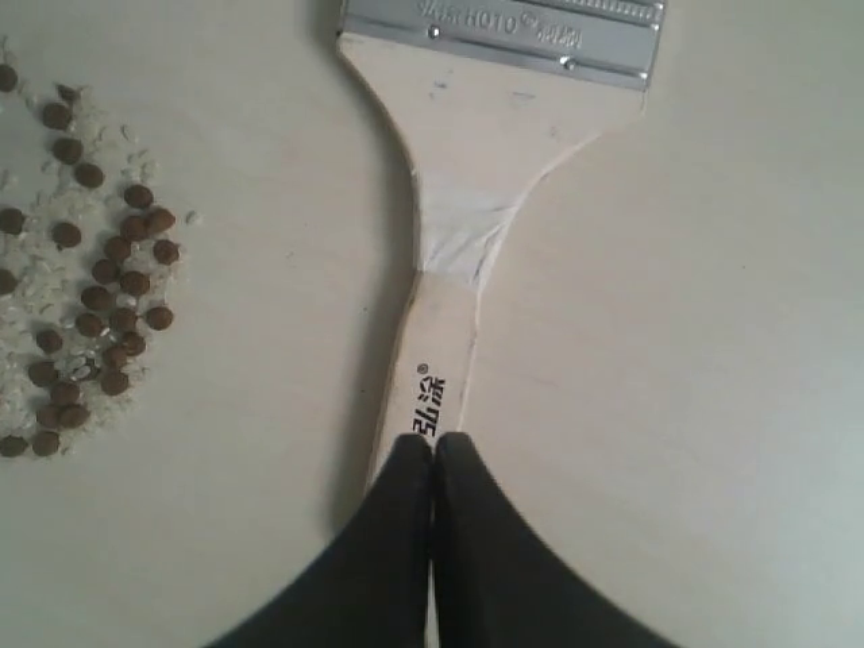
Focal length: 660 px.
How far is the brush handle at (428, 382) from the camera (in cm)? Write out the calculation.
Physical span ≈ 2.4 cm
Edges: (391, 375), (466, 391)
Span in pixels = √((466 − 391)² + (391 − 375)²) = 77 px
Depth = focal length × physical span / span in pixels = 660 × 2.4 / 77 = 20.6 cm
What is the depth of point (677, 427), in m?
0.22
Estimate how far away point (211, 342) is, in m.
0.22
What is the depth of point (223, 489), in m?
0.22
